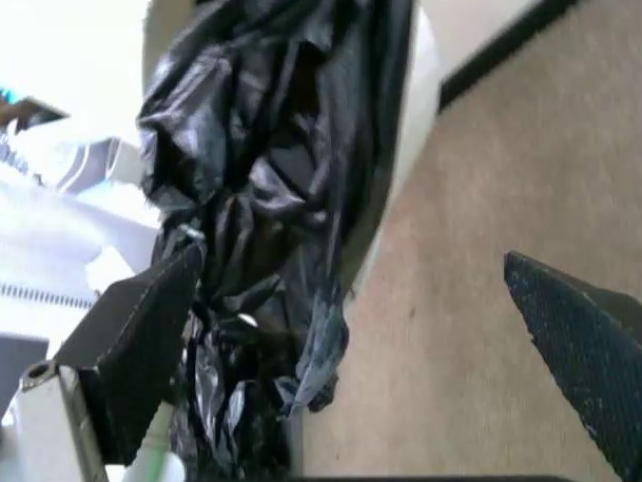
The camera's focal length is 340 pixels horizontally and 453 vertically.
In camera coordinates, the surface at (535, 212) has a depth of 57.8 centimeters.
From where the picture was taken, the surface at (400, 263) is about 77.3 centimeters away.
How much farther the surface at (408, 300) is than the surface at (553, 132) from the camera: 15.2 centimeters.
